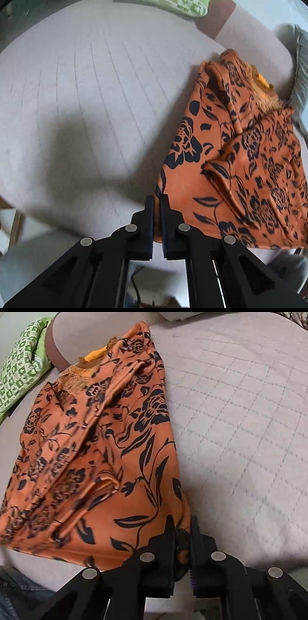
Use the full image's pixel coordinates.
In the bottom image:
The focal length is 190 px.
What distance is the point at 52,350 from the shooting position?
0.560 metres

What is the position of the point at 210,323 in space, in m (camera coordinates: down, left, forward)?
(-0.333, -0.118, 0.332)

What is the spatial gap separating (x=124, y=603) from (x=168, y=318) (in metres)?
0.516

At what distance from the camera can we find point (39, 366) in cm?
57.6

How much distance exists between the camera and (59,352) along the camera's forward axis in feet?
1.860

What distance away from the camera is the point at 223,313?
1.104 ft

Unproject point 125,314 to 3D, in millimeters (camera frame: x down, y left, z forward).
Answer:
(-480, 111, 457)

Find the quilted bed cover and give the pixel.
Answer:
(267, 415)

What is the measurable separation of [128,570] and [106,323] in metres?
0.677

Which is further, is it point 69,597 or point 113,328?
point 113,328

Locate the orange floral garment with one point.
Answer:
(91, 452)

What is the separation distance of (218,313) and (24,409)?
74.4 cm

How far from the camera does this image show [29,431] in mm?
388

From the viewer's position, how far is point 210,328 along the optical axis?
319mm

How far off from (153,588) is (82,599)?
3.0 centimetres

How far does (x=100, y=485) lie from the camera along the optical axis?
0.218m

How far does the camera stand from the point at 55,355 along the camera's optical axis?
0.578 m
